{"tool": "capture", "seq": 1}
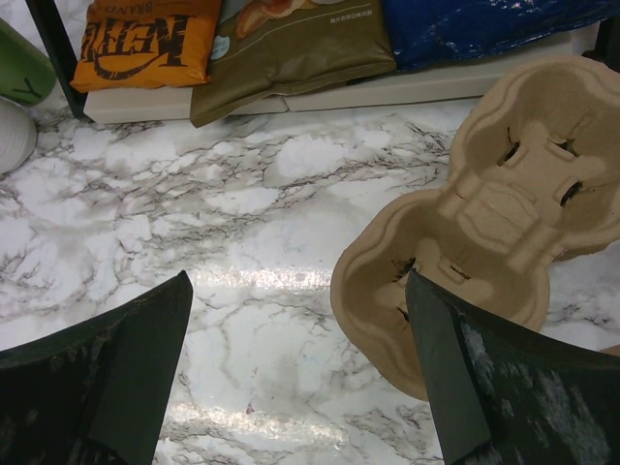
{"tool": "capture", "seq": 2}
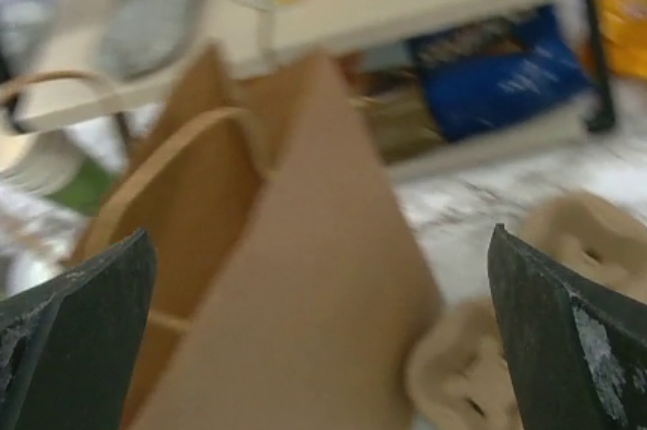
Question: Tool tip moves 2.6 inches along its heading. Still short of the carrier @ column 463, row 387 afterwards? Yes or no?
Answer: Yes.

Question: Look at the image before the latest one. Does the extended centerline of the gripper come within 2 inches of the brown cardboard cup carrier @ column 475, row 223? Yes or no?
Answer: No.

